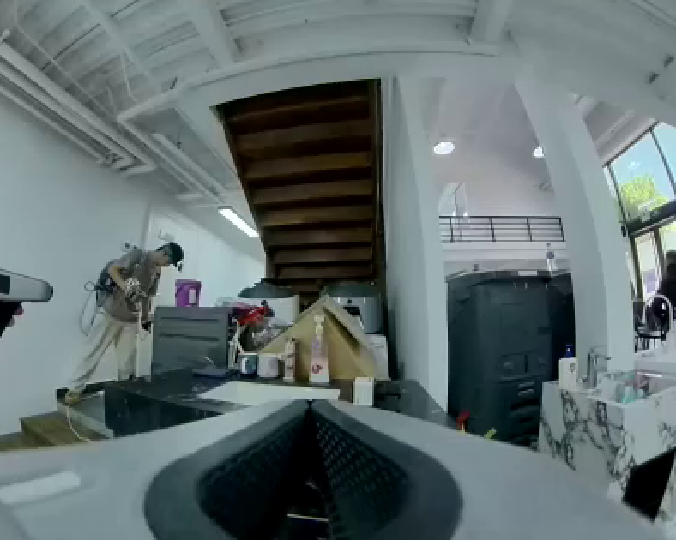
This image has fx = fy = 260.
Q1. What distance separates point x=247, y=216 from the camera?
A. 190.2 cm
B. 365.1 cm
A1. B

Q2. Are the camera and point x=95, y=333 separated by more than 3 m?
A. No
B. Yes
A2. A

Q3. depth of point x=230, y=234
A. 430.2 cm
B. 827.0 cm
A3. A

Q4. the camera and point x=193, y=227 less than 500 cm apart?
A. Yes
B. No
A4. A

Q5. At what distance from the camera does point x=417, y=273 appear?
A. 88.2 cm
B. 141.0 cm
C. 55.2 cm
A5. B

